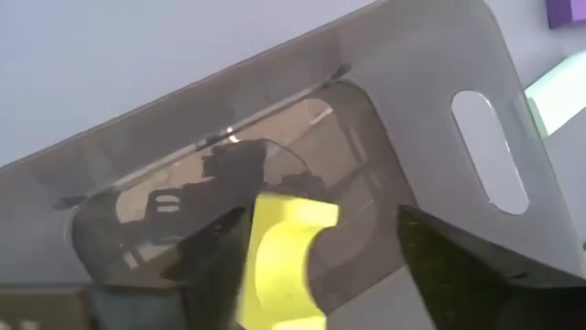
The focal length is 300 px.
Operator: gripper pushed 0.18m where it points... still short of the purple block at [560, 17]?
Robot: no
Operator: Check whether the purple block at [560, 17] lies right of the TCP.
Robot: yes
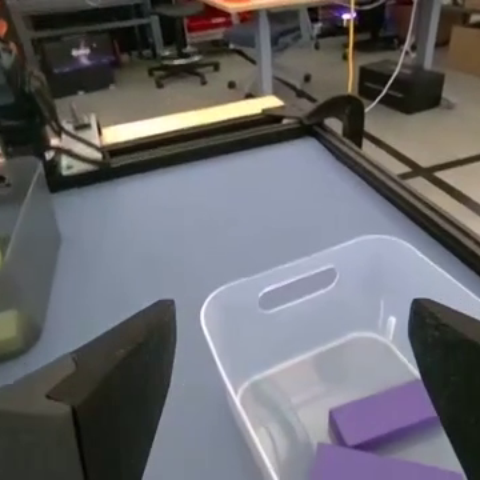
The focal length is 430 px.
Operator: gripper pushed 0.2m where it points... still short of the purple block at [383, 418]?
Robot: no
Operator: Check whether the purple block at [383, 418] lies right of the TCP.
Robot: yes
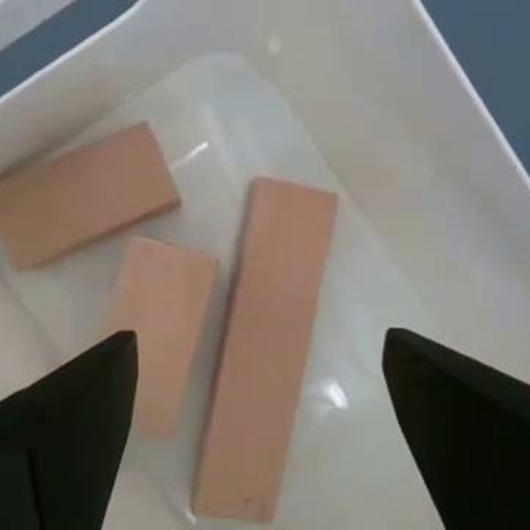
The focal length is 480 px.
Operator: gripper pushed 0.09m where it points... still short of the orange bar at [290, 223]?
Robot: no
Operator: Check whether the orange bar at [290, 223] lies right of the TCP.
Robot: yes
